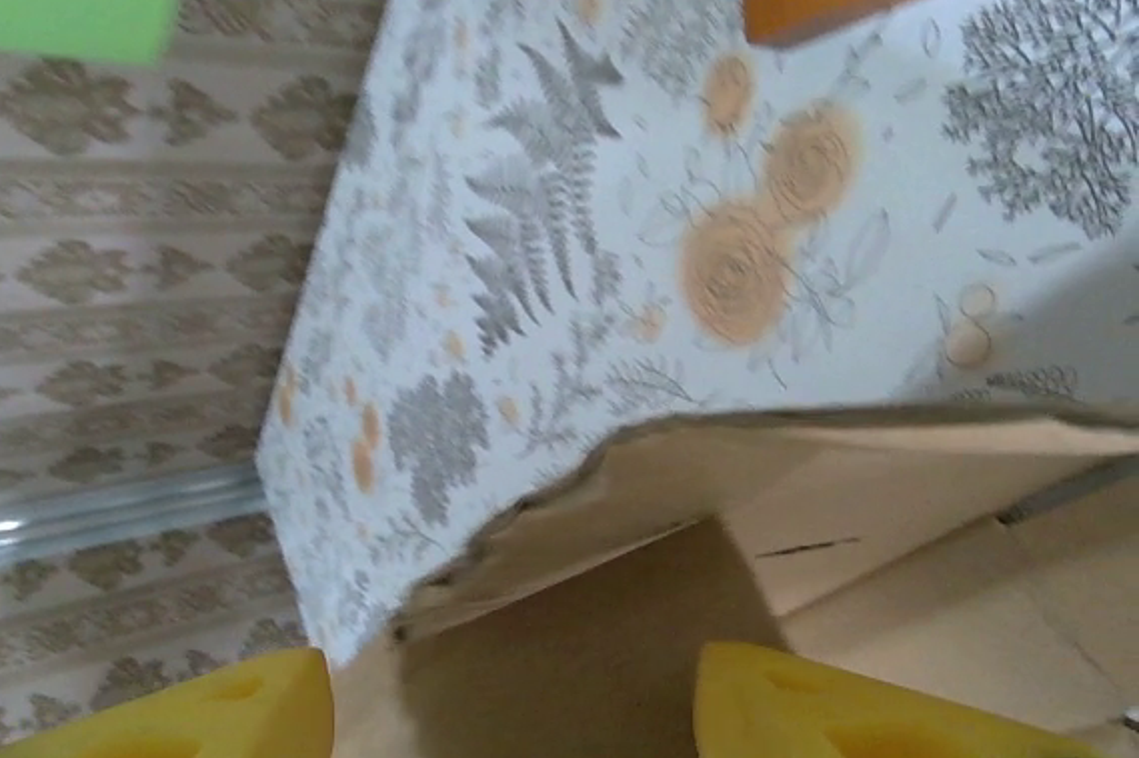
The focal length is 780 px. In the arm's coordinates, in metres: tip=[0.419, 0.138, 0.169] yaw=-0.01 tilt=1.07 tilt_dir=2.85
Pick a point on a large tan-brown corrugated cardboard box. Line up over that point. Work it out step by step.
Large tan-brown corrugated cardboard box: at (931, 551)
Where the gripper would land: (599, 654)
Error right in the picture ≈ -0.040 m, after correcting for the viewing angle (in raw pixels, the point is right of the landing spot)
Error up in the picture ≈ -0.031 m, after correcting for the viewing angle (in raw pixels, the point is above the landing spot)
Picture right, in the arm's axes = (cos(yaw), sin(yaw)) = (cos(-0.01), sin(-0.01)) = (1.000, -0.010)
Picture up, in the arm's axes = (-sin(yaw), cos(yaw)) = (0.010, 1.000)
Move = error right × picture right + error up × picture up = -0.040 × (1.000, -0.010) + (-0.031) × (0.010, 1.000) = (-0.040, -0.031) m
Goal = tip + move = (0.419, 0.138) + (-0.040, -0.031) = (0.379, 0.107) m
Length of the move = √((-0.040)² + (-0.031)²) = 0.051 m
Lined up before the move (within 0.02 m)? 0.051 ≥ 0.02, so no
